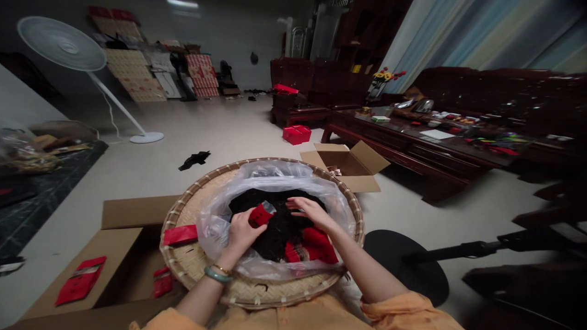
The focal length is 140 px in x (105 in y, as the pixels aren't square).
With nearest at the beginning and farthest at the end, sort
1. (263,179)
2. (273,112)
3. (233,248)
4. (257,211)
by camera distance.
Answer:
(233,248)
(257,211)
(263,179)
(273,112)

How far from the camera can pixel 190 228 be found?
450 millimetres

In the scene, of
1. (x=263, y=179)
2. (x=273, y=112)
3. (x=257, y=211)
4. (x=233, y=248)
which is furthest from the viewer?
(x=273, y=112)

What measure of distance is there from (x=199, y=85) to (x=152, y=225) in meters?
5.239

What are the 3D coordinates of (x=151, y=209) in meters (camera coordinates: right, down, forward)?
(-0.612, 0.252, 0.570)

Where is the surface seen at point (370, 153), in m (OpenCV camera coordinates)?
(0.535, -0.113, 1.052)

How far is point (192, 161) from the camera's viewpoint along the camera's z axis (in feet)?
4.395

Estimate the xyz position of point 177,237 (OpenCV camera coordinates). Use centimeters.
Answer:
(-35.6, 29.2, 41.2)

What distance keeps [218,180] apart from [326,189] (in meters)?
0.518

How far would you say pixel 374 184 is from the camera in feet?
3.223

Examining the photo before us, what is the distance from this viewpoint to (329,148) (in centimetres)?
134.1

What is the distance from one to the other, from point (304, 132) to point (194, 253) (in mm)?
1740

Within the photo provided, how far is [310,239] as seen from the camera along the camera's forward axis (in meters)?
0.456

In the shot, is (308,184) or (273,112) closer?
(308,184)

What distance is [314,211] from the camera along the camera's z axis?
37.3cm

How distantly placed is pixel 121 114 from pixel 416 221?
331.8 cm

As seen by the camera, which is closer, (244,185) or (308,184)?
(244,185)

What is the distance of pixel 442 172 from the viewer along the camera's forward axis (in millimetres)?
1159

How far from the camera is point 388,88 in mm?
2702

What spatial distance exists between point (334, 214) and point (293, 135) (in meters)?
1.447

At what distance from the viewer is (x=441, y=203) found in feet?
4.155

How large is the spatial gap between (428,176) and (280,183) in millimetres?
1353

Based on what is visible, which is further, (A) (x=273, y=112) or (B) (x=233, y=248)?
(A) (x=273, y=112)
